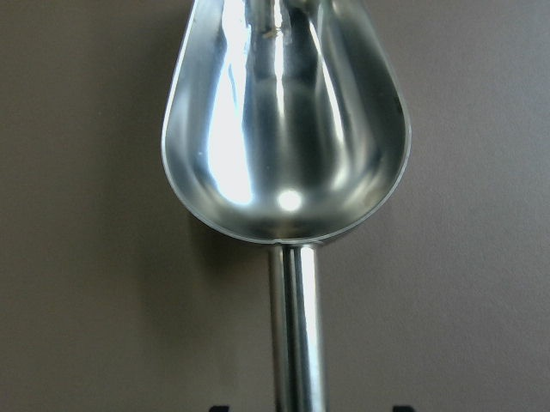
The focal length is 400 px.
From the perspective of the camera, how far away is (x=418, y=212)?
0.622 ft

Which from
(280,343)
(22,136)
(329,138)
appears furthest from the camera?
(22,136)

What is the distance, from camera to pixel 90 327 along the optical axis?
0.612ft

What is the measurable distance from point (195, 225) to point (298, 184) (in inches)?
2.19

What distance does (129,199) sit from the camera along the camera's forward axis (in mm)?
196

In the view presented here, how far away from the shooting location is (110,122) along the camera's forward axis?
203mm

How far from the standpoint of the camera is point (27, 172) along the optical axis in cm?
20.0

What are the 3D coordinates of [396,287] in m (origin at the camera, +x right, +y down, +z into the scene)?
(0.056, 0.039, 0.184)

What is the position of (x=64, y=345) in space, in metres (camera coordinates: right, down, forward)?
(-0.099, 0.066, 0.186)

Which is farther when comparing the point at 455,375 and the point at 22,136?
the point at 22,136

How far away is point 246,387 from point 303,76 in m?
0.146

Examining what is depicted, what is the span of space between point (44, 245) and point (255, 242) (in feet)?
0.364

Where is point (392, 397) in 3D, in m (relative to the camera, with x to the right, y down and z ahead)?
(0.052, 0.086, 0.177)

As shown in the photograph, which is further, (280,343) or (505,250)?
(505,250)

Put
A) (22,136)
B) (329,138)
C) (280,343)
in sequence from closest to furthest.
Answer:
(280,343) → (329,138) → (22,136)

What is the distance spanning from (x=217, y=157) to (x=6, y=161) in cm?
11.6

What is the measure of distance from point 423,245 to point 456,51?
0.101 m

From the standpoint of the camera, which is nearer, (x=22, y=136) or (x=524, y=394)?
(x=524, y=394)

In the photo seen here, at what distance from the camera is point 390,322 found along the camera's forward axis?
18.2 cm

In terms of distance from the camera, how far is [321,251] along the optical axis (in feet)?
0.618

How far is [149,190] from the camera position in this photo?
196 mm

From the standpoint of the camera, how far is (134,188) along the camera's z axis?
19.7 centimetres

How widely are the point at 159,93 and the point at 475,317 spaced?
0.616ft
